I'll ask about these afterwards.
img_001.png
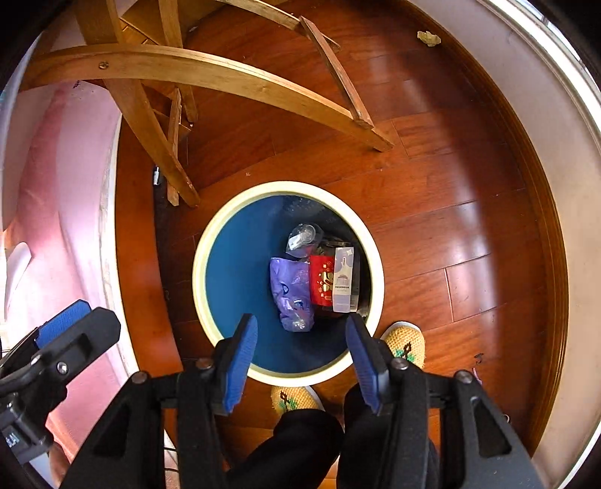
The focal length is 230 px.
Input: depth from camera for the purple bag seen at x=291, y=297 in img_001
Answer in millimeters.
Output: I'd say 401mm.
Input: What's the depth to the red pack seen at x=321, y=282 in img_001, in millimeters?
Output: 407mm.
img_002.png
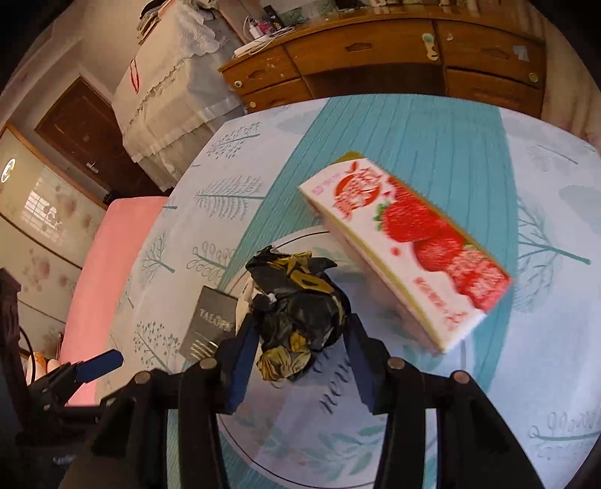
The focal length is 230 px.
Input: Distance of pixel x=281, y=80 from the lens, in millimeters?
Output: Estimated at 671mm.
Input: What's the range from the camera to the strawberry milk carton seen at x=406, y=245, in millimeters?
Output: About 103mm from the camera.
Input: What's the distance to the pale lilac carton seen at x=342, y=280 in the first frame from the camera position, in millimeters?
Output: 389mm or so.
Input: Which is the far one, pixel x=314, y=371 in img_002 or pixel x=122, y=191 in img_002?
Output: Pixel x=122, y=191 in img_002.
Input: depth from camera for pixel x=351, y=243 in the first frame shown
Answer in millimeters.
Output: Roughly 400mm from the viewpoint.
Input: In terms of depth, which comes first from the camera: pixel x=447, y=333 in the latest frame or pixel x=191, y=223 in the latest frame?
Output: It looks like pixel x=447, y=333 in the latest frame is nearer.
